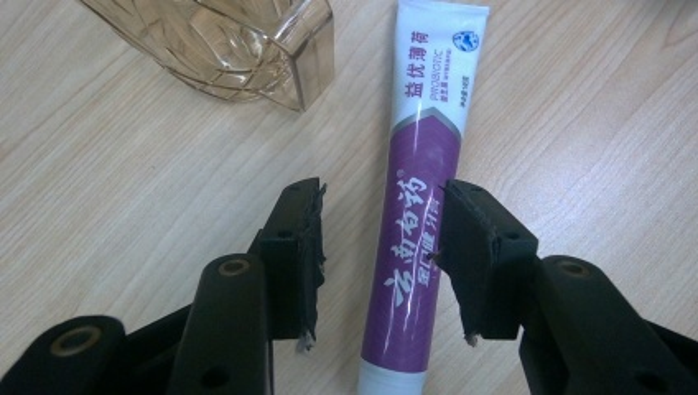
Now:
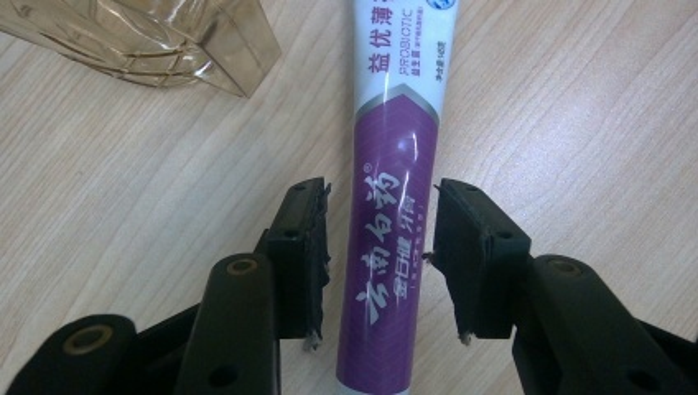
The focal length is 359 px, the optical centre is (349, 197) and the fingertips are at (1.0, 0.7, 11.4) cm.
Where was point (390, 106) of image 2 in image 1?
[422, 124]
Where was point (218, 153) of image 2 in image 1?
[270, 158]
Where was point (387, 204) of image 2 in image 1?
[416, 204]
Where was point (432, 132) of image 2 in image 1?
[455, 148]
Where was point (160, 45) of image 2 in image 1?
[241, 64]
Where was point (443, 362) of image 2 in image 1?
[453, 362]
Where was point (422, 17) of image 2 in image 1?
[450, 56]
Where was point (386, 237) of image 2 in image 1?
[413, 232]
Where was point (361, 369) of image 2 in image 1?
[385, 347]
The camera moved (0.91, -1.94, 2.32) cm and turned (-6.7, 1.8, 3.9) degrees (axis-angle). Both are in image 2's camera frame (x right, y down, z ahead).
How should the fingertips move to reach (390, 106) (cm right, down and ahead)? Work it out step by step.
In image 1: (422, 124)
Lens distortion: small
Corrected for the turn = (422, 124) rotated by (6.7, -1.8, -3.9) degrees = (406, 75)
Disparity in y = 75 - 106 = -31 px
Pixels from centre = 75 - 197 = -122 px
Depth = (focal length · move down - pixels from centre · move ahead) / disparity = (359 · (-1.94) - (-122) · 2.32) / (-31) = (-696.46 - (-283.04)) / (-31) = -413.42 / (-31) = 13.3 cm
Right of the camera = (x - centre x) · depth / focal length = (390 - 349) · 13.3 / 359 = 1.5 cm
Down from the camera = (y - centre y) · depth / focal length = (106 - 197) · 13.3 / 359 = -3.4 cm
From the fingertips = (right, down, depth) - fingertips = (1.5, -3.4, 13.3) - (1.0, 0.7, 11.4) = (0.5, -4.1, 1.9) cm
Between the fingers? no
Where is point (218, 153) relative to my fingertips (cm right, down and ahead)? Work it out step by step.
In image 1: (270, 158)
Lens distortion: small
Corrected for the turn = (270, 158) rotated by (6.7, -1.8, -3.9) degrees = (252, 120)
Disparity in x = 252 - 218 = 34 px
Pixels from centre = 252 - 349 = -97 px
Depth = (focal length · move right - pixels from centre · move ahead) / disparity = (359 · 0.91 - (-97) · 2.32) / 34 = (326.69 - (-225.04)) / 34 = 551.73 / 34 = 16.2 cm
Right of the camera = (x - centre x) · depth / focal length = (218 - 349) · 16.2 / 359 = -5.9 cm
Down from the camera = (y - centre y) · depth / focal length = (153 - 197) · 16.2 / 359 = -2.0 cm
From the fingertips = (right, down, depth) - fingertips = (-5.9, -2.0, 16.2) - (1.0, 0.7, 11.4) = (-6.9, -2.7, 4.8) cm
Between the fingers? no
